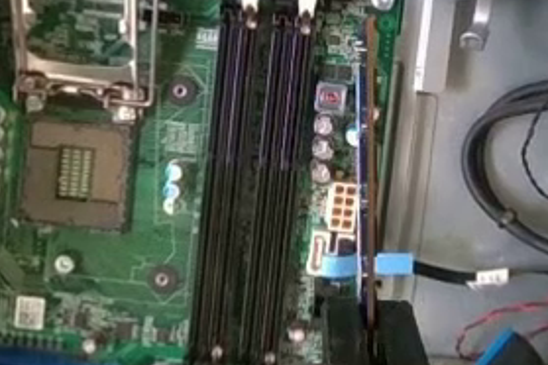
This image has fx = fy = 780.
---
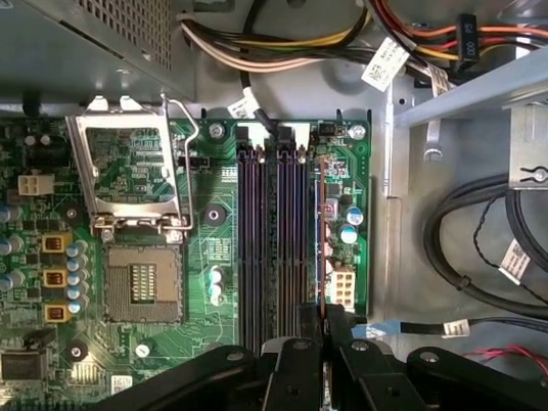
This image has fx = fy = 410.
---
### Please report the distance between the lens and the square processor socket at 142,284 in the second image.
Estimated at 21.3 cm.

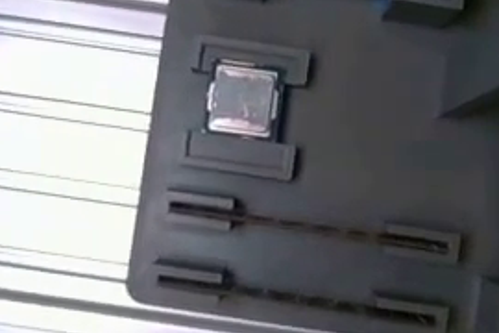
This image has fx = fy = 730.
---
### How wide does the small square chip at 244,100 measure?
Roughly 3.5 cm.

